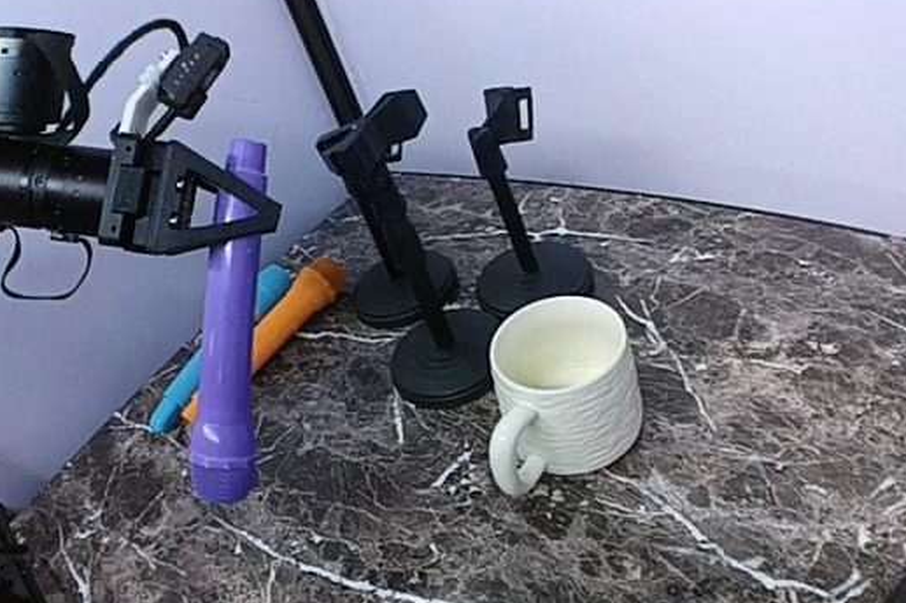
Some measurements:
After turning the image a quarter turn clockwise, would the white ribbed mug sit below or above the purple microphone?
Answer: Below
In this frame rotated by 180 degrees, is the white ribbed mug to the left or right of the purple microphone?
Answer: Left
